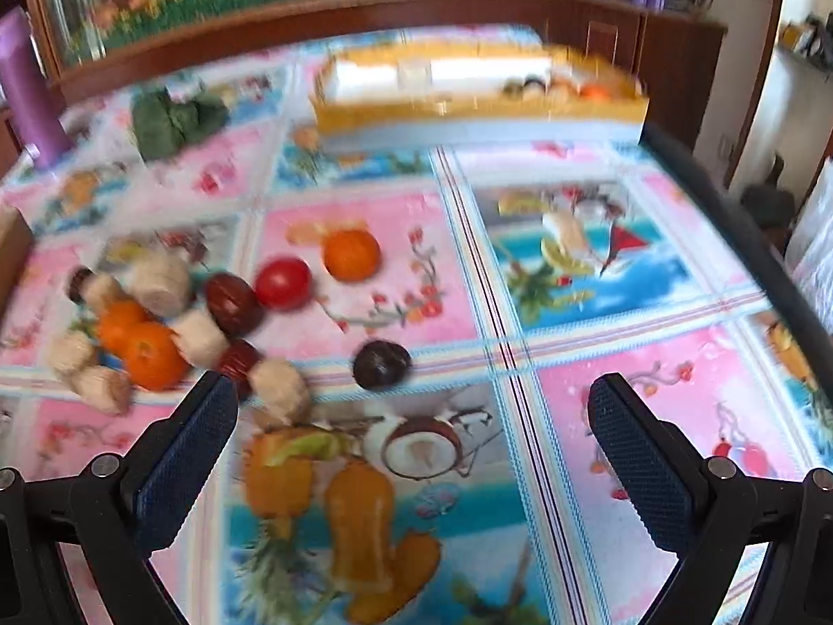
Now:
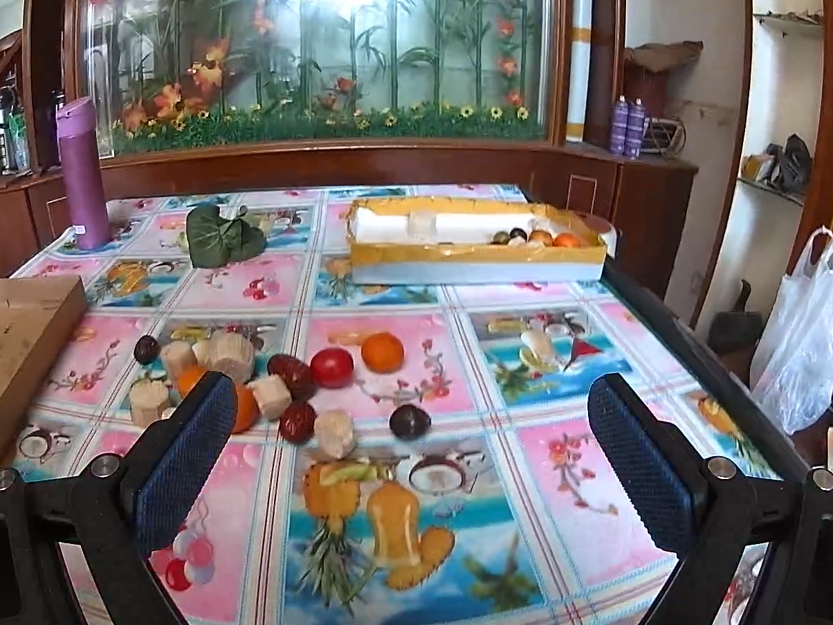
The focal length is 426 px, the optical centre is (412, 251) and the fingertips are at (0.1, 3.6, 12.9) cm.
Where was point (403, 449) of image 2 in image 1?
[375, 406]
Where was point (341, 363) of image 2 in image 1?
[293, 278]
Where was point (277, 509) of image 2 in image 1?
[214, 502]
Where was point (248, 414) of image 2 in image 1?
[172, 365]
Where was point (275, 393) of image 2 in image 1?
[201, 335]
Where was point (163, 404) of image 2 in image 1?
[87, 363]
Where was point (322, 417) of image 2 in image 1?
[258, 369]
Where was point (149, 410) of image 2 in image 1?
[67, 372]
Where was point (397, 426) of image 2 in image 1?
[362, 374]
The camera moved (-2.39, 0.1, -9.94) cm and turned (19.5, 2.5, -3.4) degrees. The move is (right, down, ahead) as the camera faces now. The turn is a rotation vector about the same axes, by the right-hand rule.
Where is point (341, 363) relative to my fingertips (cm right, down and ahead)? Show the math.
In image 1: (293, 278)
Lens distortion: small
Without the rotation = (293, 278) rotated by (-19.5, -2.5, 3.4) degrees = (256, 426)
Parallax in x = 256 - 341 = -85 px
Pixels from centre = 256 - 412 = -156 px
Depth = (focal length × move right - pixels from centre × move ahead) / parallax = (426 × (-2.39) - (-156) × (-9.94)) / (-85) = (-1018.14 - 1550.64) / (-85) = -2568.78 / (-85) = 30.2 cm
Right of the camera ≈ -5.2 cm
Down from the camera ≈ 8.3 cm
Offset = (right, down, depth) - fingertips = (-5.2, 8.3, 30.2) - (0.1, 3.6, 12.9) = (-5.3, 4.7, 17.3) cm
Would the fingertips close on that exact spot? no
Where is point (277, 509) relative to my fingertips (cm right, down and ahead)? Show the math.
In image 1: (214, 502)
Lens distortion: noticeable, but triangulation still works here
Without the rotation = (214, 502) rotated by (-19.5, -2.5, 3.4) degrees = (93, 751)
Parallax in y = 751 - 509 = 242 px
Pixels from centre = 751 - 251 = 500 px
Depth = (focal length × move down - pixels from centre × move ahead) / parallax = (426 × 0.1 - 500 × (-9.94)) / 242 = (42.6 - (-4970)) / 242 = 5012.6 / 242 = 20.7 cm
Right of the camera ≈ -7.9 cm
Down from the camera ≈ 15.1 cm
Offset = (right, down, depth) - fingertips = (-7.9, 15.1, 20.7) - (0.1, 3.6, 12.9) = (-8.0, 11.5, 7.8) cm
Would the fingertips close on that exact spot? no
